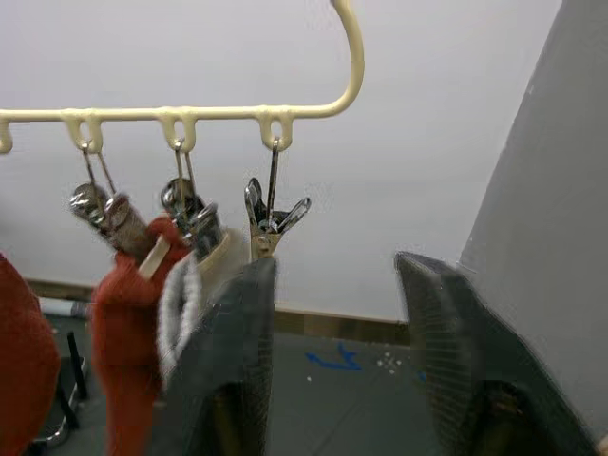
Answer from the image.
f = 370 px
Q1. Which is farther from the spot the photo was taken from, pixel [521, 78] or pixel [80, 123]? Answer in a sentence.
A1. Measured from the camera, the farther of pixel [521, 78] and pixel [80, 123] is pixel [521, 78].

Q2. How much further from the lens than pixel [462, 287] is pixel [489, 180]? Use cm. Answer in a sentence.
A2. The offset in depth of pixel [489, 180] relative to pixel [462, 287] is 82.7 centimeters.

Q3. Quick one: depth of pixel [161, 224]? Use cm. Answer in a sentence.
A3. Pixel [161, 224] lies at roughly 21.4 centimeters from the camera.

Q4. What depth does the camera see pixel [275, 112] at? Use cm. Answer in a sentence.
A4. Pixel [275, 112] appears at a camera distance of 19.0 centimeters.

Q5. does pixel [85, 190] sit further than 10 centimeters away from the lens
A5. yes

